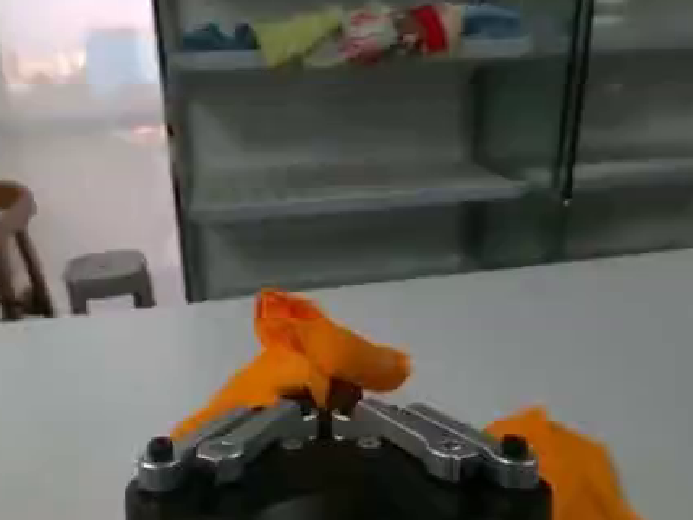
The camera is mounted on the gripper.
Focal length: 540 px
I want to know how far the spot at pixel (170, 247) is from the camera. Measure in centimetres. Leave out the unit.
189.8
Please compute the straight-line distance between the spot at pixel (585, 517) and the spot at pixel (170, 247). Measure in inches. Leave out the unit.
68.8
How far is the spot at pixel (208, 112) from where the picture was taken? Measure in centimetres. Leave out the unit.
157.0
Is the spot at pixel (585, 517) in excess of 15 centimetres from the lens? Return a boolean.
True
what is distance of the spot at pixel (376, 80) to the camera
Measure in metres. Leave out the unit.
1.656
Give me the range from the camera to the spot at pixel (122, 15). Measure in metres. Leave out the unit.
1.621
